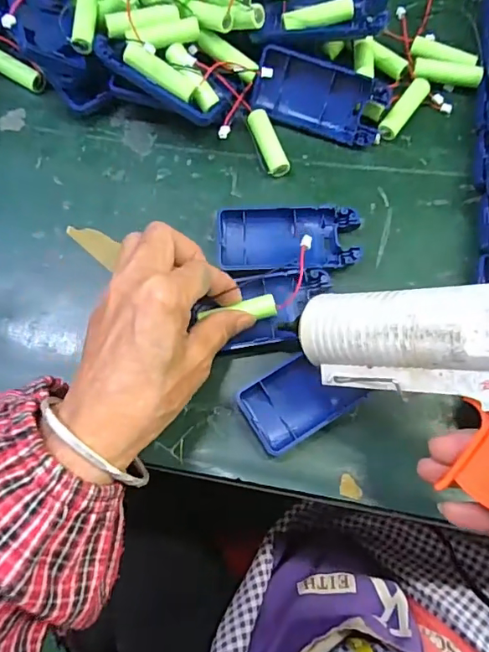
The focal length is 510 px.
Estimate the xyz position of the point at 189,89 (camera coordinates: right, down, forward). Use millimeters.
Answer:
(-36, -156, 335)

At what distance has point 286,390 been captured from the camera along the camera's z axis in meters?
0.316

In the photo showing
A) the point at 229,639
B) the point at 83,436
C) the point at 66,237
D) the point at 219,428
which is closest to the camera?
the point at 83,436

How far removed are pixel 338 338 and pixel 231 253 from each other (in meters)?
0.120

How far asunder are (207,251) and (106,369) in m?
0.135

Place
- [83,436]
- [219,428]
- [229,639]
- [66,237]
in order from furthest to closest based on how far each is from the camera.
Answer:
[229,639], [66,237], [219,428], [83,436]

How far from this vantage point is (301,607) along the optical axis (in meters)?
0.473

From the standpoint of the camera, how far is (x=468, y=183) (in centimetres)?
36.1

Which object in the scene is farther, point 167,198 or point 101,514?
point 167,198

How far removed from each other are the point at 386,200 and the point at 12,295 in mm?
264

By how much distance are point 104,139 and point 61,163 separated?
0.035 m

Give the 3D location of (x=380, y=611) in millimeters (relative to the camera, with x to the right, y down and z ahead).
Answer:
(128, 268, 477)

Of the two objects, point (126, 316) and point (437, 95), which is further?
point (437, 95)

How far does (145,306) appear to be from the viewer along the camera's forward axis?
245 millimetres

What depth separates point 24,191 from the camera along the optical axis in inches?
14.05

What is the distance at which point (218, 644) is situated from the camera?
1.388 ft

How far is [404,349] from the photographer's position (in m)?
0.232

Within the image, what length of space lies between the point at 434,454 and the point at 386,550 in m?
0.334

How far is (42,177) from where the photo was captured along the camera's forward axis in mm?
361

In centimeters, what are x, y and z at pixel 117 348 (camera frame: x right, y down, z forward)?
(-6.0, 1.1, 24.2)

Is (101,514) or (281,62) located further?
(281,62)

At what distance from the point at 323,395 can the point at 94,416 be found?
0.466 feet

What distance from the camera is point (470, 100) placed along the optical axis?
37.5 cm
